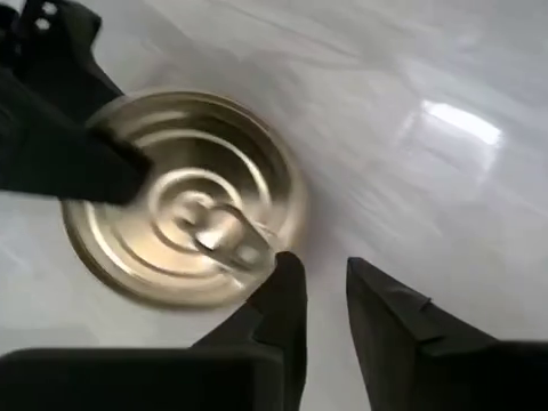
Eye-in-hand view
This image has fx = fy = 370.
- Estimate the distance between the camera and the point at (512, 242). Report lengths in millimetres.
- Along the camera's viewing axis, the point at (512, 242) is 140 millimeters out.
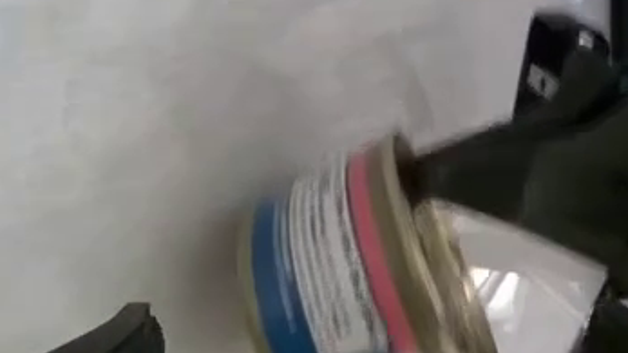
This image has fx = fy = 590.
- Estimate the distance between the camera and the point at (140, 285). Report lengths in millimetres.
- Along the camera's viewing axis, the point at (140, 285) is 146 millimeters out.
